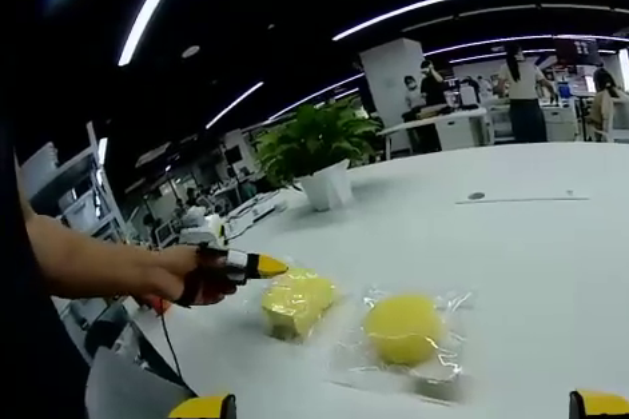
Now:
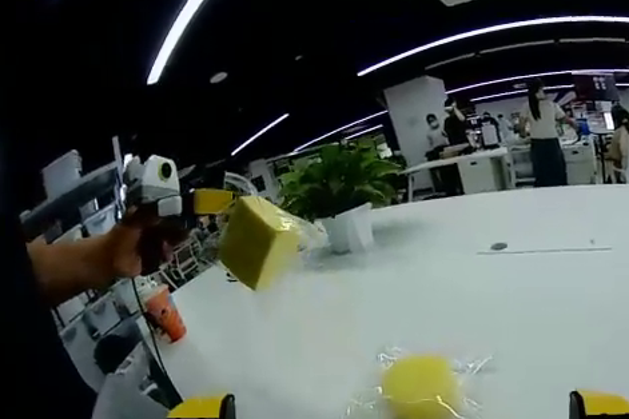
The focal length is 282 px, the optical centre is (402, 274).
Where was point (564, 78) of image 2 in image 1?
[545, 42]
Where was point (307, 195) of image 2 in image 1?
[285, 156]
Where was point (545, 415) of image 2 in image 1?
[528, 348]
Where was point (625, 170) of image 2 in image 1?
[606, 132]
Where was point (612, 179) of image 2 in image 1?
[593, 139]
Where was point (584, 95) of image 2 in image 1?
[565, 59]
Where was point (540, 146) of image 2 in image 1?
[519, 106]
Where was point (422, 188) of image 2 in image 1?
[400, 149]
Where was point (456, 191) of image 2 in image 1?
[433, 149]
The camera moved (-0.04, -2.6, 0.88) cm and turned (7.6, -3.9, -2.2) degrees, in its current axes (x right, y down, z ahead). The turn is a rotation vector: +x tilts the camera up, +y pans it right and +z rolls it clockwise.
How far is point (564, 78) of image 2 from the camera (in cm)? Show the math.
In image 1: (545, 42)
Lens distortion: too large to triangulate
Estimated depth ≈ 408.3 cm
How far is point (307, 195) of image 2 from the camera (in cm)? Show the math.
In image 1: (285, 156)
Lens distortion: too large to triangulate
Estimated depth ≈ 72.9 cm
